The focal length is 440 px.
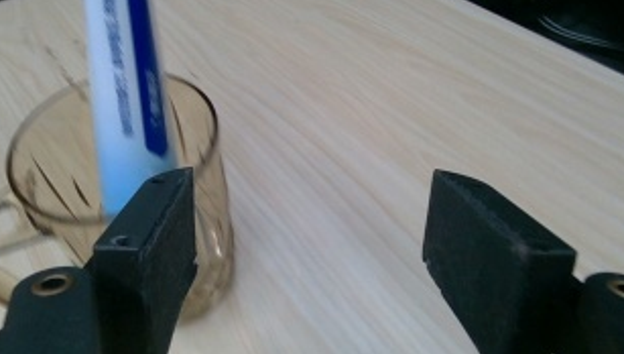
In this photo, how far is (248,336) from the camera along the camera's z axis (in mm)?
211

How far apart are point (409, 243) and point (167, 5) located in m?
0.311

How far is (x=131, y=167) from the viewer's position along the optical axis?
0.149 m

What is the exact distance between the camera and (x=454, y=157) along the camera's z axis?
0.953ft

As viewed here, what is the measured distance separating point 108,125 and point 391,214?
0.167m

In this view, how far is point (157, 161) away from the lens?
0.153 meters

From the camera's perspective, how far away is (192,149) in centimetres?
19.3

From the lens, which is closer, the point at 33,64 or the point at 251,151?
the point at 251,151

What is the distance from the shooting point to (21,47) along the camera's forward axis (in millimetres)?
350

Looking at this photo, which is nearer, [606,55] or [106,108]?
[106,108]

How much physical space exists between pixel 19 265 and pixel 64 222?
12.9 centimetres

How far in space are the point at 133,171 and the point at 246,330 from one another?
0.103m

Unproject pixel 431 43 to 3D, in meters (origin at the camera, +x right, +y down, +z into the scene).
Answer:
(0.097, -0.110, 0.372)

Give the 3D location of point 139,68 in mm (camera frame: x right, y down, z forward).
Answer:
(-58, -37, 142)

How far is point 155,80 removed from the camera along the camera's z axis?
14.8 cm

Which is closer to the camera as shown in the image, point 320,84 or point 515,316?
point 515,316

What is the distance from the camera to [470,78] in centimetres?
34.4

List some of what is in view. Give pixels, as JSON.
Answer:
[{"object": "glass", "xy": [210, 208]}]
